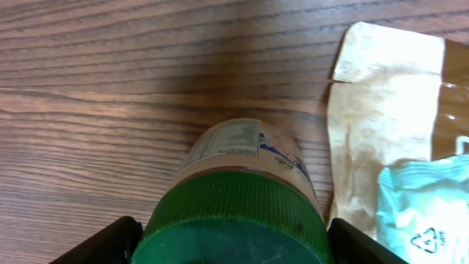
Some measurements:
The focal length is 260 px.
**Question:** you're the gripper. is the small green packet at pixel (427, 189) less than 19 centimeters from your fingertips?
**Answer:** yes

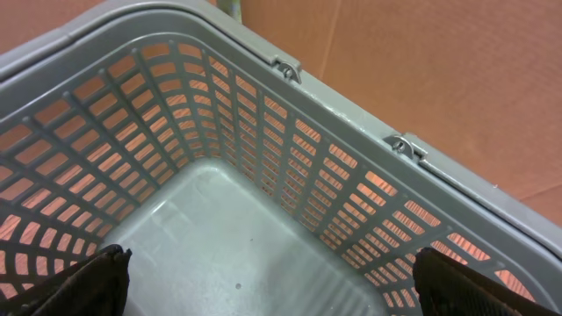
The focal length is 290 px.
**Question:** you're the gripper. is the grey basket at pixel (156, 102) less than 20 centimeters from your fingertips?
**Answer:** no

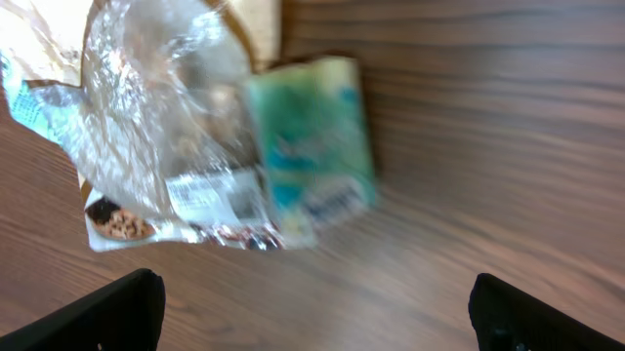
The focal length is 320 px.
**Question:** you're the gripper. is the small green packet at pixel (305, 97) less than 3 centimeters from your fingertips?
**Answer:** no

